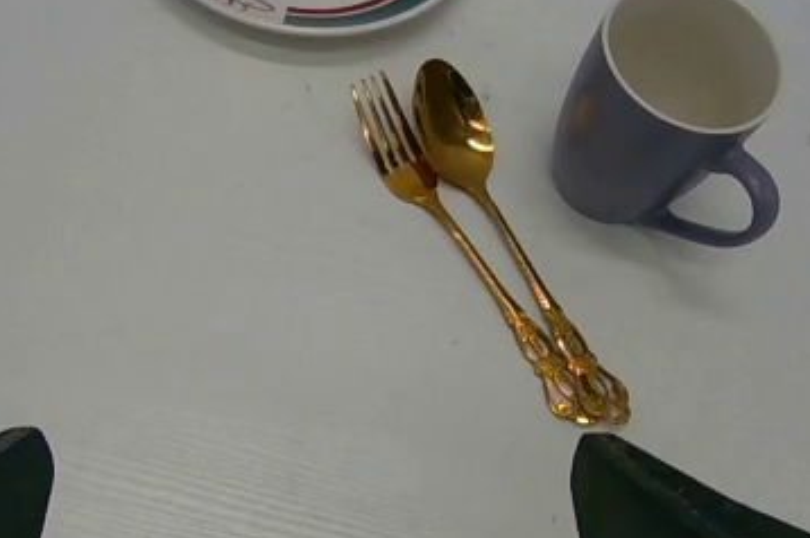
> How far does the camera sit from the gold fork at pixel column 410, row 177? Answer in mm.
About 444 mm
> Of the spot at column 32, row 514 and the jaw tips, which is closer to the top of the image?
The jaw tips
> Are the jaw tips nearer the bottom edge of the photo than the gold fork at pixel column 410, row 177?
Yes
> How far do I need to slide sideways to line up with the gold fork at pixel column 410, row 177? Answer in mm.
Right by 38 mm
